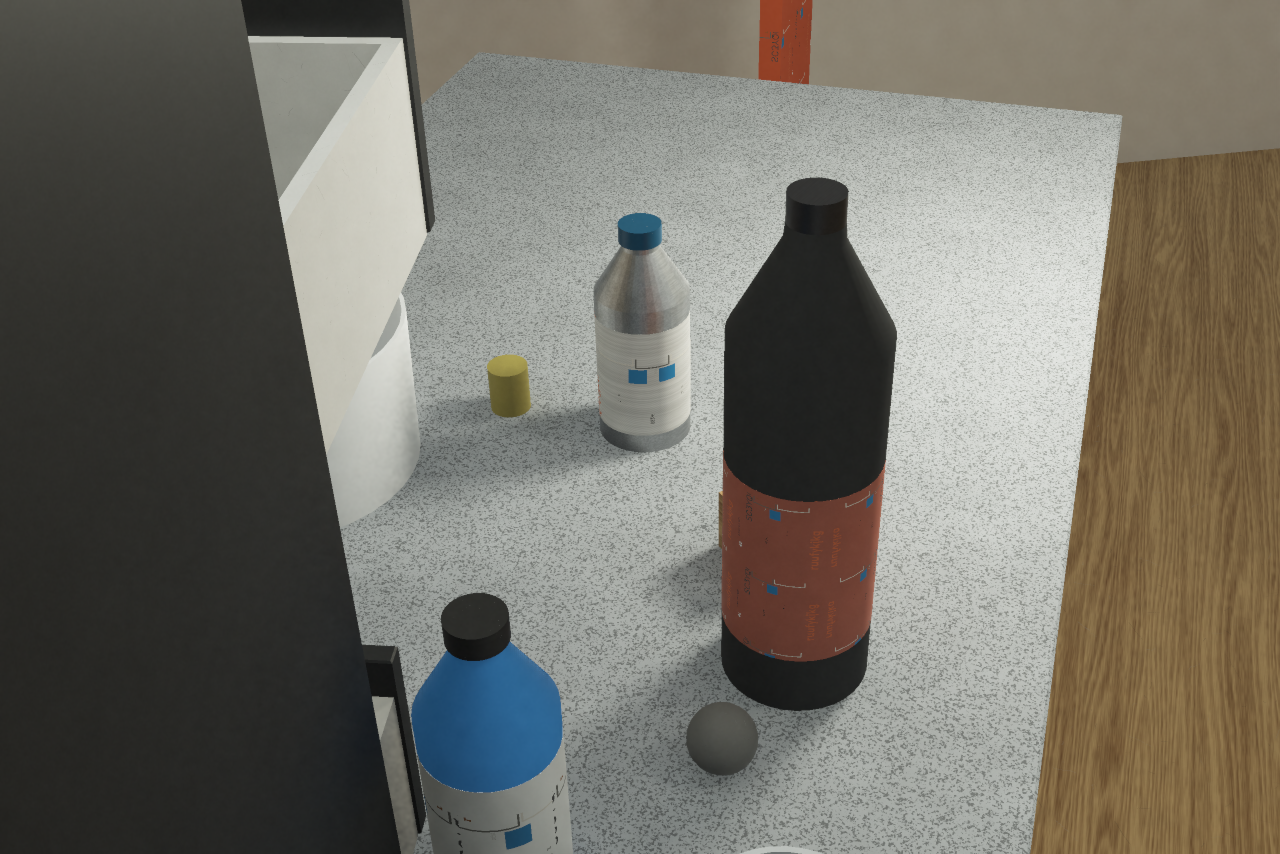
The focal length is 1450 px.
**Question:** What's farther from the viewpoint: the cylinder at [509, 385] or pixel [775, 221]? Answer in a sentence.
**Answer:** Pixel [775, 221] sits farther back.

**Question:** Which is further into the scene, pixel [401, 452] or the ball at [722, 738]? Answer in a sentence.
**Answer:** Pixel [401, 452], it's more distant.

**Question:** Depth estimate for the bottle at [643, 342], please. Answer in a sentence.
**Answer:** It's 99.7 cm away.

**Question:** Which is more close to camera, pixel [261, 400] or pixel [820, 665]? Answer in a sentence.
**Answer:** Pixel [261, 400] is closer.

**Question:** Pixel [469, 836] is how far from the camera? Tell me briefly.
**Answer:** 67.5 cm from the camera.

